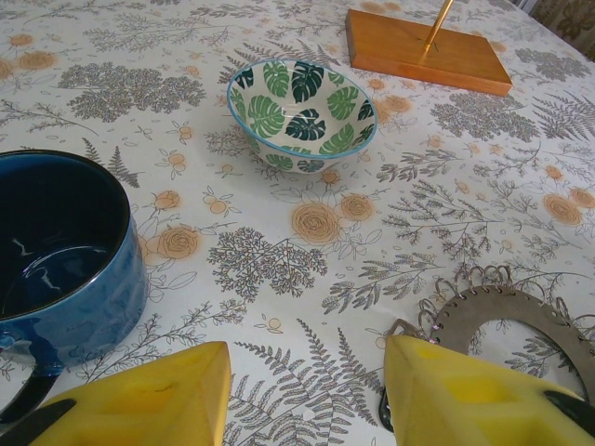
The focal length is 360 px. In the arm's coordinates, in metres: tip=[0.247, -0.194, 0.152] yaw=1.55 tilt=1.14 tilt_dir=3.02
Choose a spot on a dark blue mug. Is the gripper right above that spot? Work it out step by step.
Dark blue mug: pixel (56, 251)
Where the gripper would land: (257, 437)
Offset right in the picture ≈ -0.132 m
Offset up in the picture ≈ 0.093 m
Picture right, in the arm's axes = (cos(yaw), sin(yaw)) = (cos(1.55), sin(1.55)) = (0.021, 1.000)
Picture up, in the arm's axes = (-sin(yaw), cos(yaw)) = (-1.000, 0.021)
Move = offset right * picture right + offset up * picture up = -0.132 * (0.021, 1.000) + 0.093 * (-1.000, 0.021) = (-0.096, -0.130) m
Target = tip + move = (0.247, -0.194) + (-0.096, -0.130) = (0.151, -0.324) m
Length of the move = sqrt((-0.096)^2 + (-0.130)^2) = 0.162 m
Lined up (within 0.02 m)? 0.162 >= 0.02, so no
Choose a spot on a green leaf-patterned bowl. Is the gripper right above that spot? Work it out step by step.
Green leaf-patterned bowl: pixel (301, 116)
Where the gripper would land: (257, 437)
Offset right in the picture ≈ 0.022 m
Offset up in the picture ≈ 0.263 m
Picture right, in the arm's axes = (cos(yaw), sin(yaw)) = (cos(1.55), sin(1.55)) = (0.021, 1.000)
Picture up, in the arm's axes = (-sin(yaw), cos(yaw)) = (-1.000, 0.021)
Move = offset right * picture right + offset up * picture up = 0.022 * (0.021, 1.000) + 0.263 * (-1.000, 0.021) = (-0.263, 0.028) m
Target = tip + move = (0.247, -0.194) + (-0.263, 0.028) = (-0.016, -0.166) m
Length of the move = sqrt((-0.263)^2 + 0.028^2) = 0.264 m
Lined up (within 0.02 m)? 0.264 >= 0.02, so no
